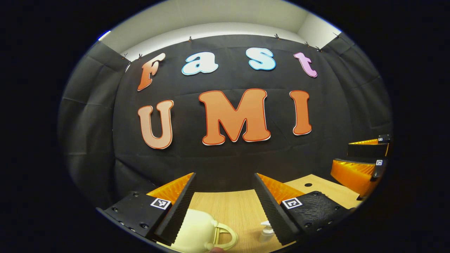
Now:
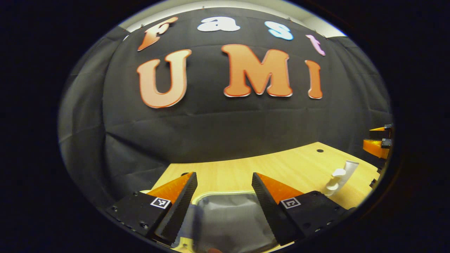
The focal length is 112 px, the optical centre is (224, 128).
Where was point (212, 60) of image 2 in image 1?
[192, 110]
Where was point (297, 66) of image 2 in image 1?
[279, 101]
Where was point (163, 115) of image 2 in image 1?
[159, 154]
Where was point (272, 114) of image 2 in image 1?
[249, 155]
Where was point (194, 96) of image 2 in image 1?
[179, 143]
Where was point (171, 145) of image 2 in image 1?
[166, 177]
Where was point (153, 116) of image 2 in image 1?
[151, 153]
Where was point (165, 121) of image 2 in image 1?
[160, 160]
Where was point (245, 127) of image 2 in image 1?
[224, 167]
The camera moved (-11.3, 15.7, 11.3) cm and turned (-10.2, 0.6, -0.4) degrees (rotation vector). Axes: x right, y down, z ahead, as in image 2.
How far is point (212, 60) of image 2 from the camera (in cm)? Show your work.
Same point in image 1: (192, 110)
Lens distortion: too large to triangulate
Depth by eye ≈ 44.2 cm
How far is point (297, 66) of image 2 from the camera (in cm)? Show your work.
Same point in image 1: (279, 101)
Lens distortion: too large to triangulate
Depth by eye ≈ 46.8 cm
